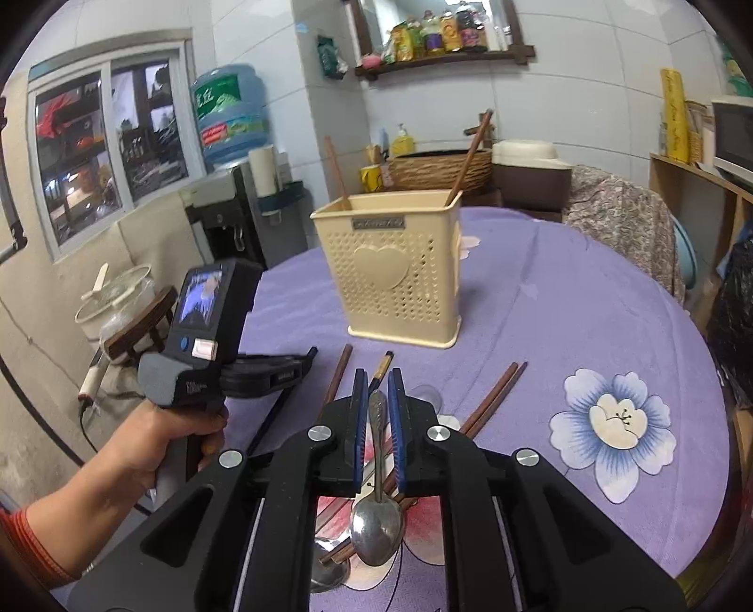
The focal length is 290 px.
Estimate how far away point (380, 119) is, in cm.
113.2
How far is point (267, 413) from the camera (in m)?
0.267
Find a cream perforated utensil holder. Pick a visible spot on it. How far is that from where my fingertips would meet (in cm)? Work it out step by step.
Where the fingertips would meet: at (379, 384), depth ≈ 12.9 cm
Cream perforated utensil holder: at (390, 247), depth ≈ 26.1 cm
Ahead = object depth - fingertip depth = 26.1 - 12.9 = 13.2 cm
Right of the fingertips ≈ 1.2 cm
Down from the fingertips ≈ -8.8 cm
Distance = √(ahead² + right² + down²) = √(13.2² + 1.2² + (-8.8)²) = 15.9 cm
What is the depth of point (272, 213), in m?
0.902
